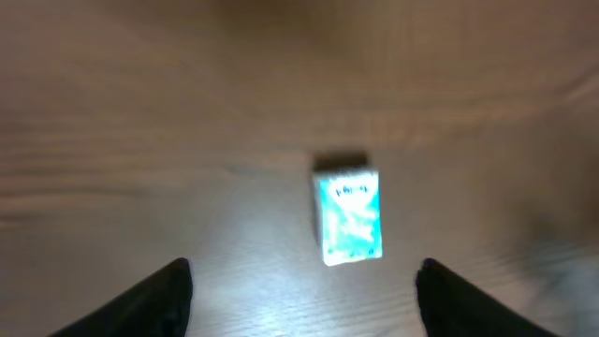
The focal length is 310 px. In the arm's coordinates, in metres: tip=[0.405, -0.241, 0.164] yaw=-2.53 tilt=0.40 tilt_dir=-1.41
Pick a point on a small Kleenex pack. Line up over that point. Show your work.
Small Kleenex pack: pixel (346, 188)
Where the gripper would land: (262, 188)
Error right in the image ≈ 0.065 m
Error up in the image ≈ 0.004 m
Image right, in the arm's axes = (cos(yaw), sin(yaw)) = (cos(-2.53), sin(-2.53)) = (-0.819, -0.574)
Image up, in the arm's axes = (-sin(yaw), cos(yaw)) = (0.574, -0.819)
Move = error right × image right + error up × image up = 0.065 × (-0.819, -0.574) + 0.004 × (0.574, -0.819) = (-0.051, -0.041) m
New position = tip + move = (0.405, -0.241) + (-0.051, -0.041) = (0.354, -0.282) m
Length of the move = √((-0.051)² + (-0.041)²) = 0.065 m
Lined up before the move (within 0.02 m)? 0.065 ≥ 0.02, so no
